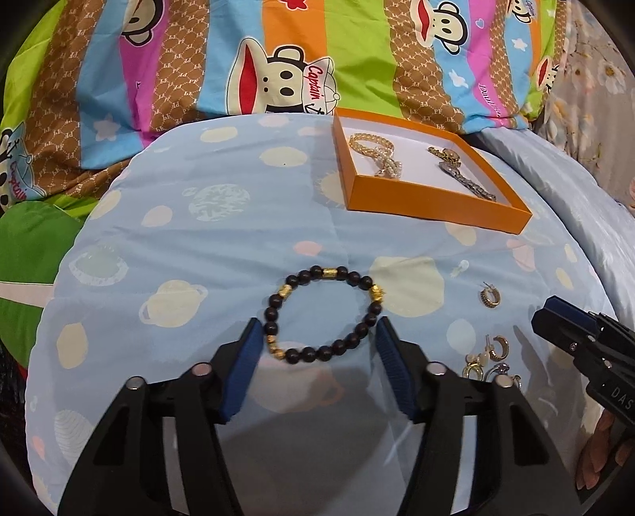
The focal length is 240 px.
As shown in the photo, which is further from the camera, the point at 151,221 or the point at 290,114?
the point at 290,114

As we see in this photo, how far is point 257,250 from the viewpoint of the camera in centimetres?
15.6

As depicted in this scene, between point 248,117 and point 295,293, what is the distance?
0.31 m

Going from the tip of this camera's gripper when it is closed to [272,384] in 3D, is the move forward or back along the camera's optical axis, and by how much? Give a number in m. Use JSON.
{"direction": "back", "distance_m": 0.026}

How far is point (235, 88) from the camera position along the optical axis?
34.8 centimetres

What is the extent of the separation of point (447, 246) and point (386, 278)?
70 mm

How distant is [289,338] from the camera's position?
0.12 m

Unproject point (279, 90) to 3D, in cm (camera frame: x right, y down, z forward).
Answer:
(-6.5, -29.2, 35.2)

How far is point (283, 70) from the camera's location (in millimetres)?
341

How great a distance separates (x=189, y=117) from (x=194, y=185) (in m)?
0.27

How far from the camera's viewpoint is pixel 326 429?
92mm

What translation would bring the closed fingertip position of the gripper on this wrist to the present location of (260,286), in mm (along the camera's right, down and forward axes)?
(-33, -18, 9)

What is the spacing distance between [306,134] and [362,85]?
25.9 cm

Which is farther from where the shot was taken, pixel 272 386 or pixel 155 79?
pixel 155 79

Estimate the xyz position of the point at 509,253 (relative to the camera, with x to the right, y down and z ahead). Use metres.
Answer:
(0.185, -0.004, 0.182)

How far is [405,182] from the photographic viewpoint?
169 mm

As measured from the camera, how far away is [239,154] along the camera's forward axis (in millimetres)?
238

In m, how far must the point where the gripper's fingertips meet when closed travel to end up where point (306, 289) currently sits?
0.02

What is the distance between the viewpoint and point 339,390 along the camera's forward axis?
0.10 meters

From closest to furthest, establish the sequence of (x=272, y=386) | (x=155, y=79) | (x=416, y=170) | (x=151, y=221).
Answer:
(x=272, y=386) → (x=151, y=221) → (x=416, y=170) → (x=155, y=79)

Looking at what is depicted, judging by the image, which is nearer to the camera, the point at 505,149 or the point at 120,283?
the point at 120,283

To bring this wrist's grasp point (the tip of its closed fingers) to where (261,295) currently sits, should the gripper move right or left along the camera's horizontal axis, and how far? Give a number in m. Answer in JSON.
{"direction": "left", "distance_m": 0.032}

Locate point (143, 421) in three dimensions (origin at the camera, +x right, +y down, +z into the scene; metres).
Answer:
(-0.051, 0.048, 0.046)

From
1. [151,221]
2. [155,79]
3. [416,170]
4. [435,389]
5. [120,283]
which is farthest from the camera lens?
[155,79]

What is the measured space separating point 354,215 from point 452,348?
0.12 meters

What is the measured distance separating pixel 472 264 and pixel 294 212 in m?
0.15

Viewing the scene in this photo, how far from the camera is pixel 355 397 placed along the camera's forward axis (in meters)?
0.10
